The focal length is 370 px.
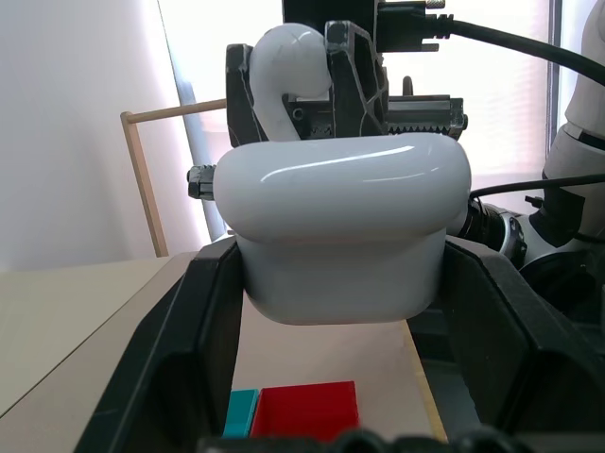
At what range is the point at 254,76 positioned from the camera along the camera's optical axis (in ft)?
0.342

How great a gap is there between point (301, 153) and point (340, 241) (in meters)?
0.020

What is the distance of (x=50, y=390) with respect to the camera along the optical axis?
15.38 inches

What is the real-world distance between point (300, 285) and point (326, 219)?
0.023 metres

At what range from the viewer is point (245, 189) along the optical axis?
0.242 feet

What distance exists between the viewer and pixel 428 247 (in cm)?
8.4

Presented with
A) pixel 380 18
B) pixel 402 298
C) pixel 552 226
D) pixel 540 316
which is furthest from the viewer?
pixel 552 226

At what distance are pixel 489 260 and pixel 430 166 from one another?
24 mm

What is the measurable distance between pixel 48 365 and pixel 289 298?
0.486m

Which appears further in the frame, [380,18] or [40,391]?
[40,391]

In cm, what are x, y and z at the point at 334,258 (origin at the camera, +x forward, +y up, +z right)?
(8.6, -0.7, 0.7)

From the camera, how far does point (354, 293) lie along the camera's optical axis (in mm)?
89

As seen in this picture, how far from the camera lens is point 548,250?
29.3 cm

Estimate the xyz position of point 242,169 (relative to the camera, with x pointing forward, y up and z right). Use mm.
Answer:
(75, 12, -12)

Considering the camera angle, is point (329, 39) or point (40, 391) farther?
point (40, 391)

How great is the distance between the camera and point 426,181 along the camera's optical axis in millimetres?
71

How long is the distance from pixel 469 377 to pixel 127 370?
2.59 inches

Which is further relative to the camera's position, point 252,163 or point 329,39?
point 329,39

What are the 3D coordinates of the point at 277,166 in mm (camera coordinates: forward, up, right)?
(74, 12, -5)

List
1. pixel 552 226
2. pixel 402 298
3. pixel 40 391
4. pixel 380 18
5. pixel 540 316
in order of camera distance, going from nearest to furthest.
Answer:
1. pixel 540 316
2. pixel 402 298
3. pixel 380 18
4. pixel 552 226
5. pixel 40 391

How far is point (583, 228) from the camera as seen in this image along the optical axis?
277 mm

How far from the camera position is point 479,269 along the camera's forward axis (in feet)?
0.245

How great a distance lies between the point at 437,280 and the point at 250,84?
0.074m
